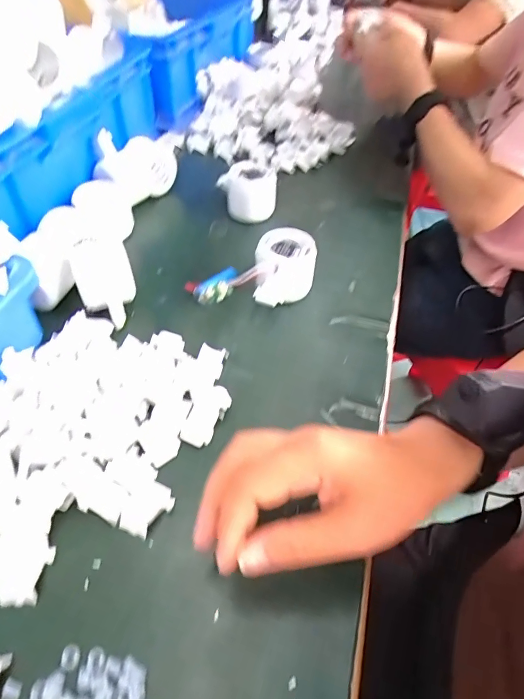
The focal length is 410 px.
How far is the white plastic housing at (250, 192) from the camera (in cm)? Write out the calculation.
Edge pixels: (246, 160), (246, 224)
Real span: about 8.0 cm
Span in pixels = 224 - 160 = 64 px
Depth = focal length * real span / span in pixels = 410 * 8.0 / 64 = 51.2 cm
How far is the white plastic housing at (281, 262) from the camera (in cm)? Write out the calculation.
Edge pixels: (284, 227), (284, 305)
Real span: about 7.9 cm
Span in pixels = 305 - 227 = 78 px
Depth = focal length * real span / span in pixels = 410 * 7.9 / 78 = 41.5 cm
